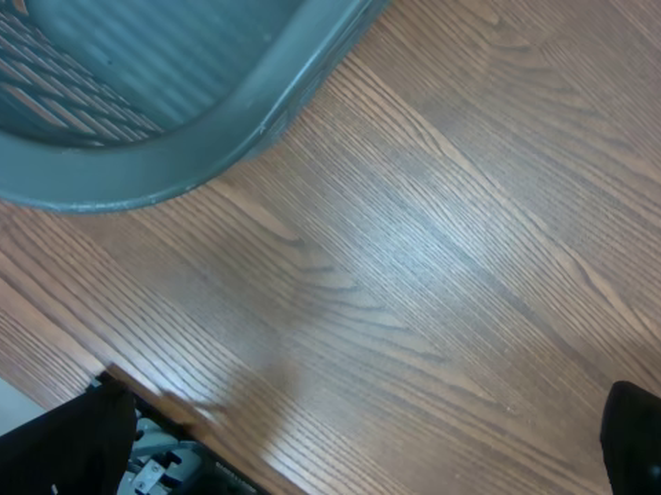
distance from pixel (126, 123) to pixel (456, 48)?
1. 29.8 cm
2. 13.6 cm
1.
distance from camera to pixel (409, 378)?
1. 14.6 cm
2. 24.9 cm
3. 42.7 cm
3.
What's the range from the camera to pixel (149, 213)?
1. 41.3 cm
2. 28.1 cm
1.
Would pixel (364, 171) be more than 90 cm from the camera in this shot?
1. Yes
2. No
2.
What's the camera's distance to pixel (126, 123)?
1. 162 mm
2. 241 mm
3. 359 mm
3.
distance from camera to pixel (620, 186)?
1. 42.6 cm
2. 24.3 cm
1.
